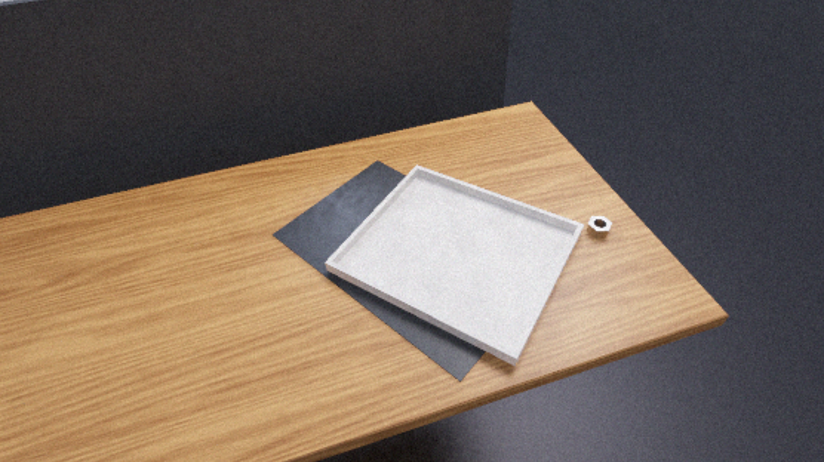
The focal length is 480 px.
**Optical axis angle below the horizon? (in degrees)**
47 deg

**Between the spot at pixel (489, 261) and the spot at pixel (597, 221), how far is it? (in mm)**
196 millimeters

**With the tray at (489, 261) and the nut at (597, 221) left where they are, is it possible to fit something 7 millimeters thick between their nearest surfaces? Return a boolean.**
True

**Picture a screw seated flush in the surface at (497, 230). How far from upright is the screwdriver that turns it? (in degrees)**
0 deg

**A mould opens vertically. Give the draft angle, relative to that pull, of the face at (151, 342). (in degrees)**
90 deg

